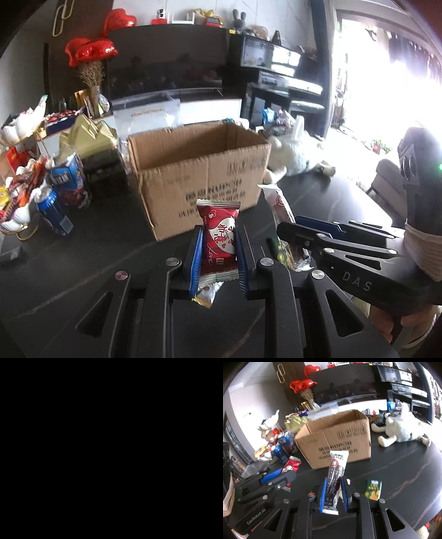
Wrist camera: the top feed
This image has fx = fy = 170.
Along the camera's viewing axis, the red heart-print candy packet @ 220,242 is 10.6 centimeters out.
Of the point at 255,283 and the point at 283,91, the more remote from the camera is the point at 283,91.
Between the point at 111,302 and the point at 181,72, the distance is 174.6 centimeters.
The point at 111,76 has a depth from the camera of 103.0 centimeters.
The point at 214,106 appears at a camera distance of 141.7 centimeters.
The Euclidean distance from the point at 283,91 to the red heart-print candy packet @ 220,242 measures 188.9 centimeters.
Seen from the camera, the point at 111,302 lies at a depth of 4.6 centimeters.
